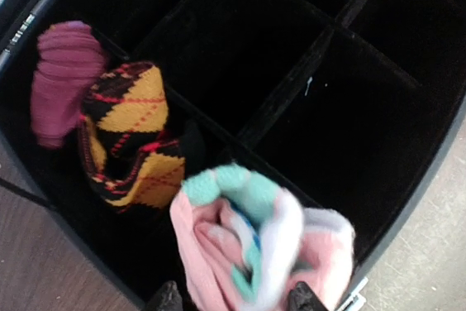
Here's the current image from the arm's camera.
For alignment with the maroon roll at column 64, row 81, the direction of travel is left.
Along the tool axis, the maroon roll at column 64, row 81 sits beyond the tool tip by 0.09 meters.
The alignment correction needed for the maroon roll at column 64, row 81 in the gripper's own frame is 0.10 meters to the left and 0.07 meters up.
